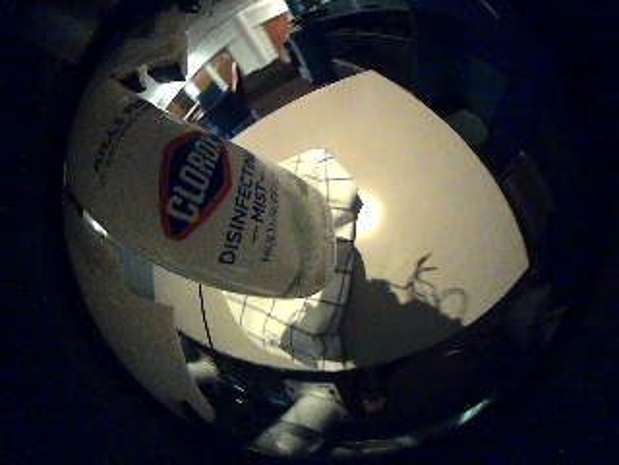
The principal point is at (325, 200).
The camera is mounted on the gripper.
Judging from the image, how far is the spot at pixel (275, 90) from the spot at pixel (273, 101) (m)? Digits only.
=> 0.73
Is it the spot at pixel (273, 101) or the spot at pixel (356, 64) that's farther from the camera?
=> spot at pixel (273, 101)
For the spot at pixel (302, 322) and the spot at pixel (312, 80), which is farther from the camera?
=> spot at pixel (312, 80)
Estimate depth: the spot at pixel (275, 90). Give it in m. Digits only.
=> 2.95
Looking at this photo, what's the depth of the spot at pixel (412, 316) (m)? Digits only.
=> 0.16
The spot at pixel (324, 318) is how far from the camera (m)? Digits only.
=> 0.18
